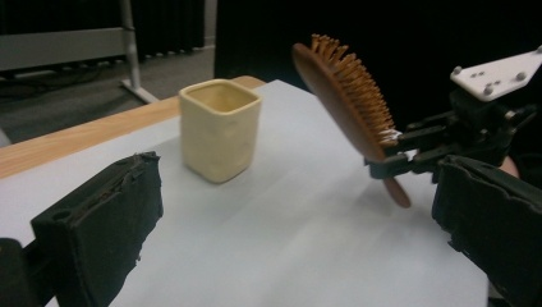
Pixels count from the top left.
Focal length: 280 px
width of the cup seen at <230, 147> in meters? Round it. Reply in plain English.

Close to 0.10 m.

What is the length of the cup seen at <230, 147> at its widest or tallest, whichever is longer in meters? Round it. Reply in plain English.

Approximately 0.14 m.

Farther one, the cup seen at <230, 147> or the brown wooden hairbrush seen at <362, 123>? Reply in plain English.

That's the cup.

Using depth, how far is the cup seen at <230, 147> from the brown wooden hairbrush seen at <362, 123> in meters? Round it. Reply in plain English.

roughly 0.16 m

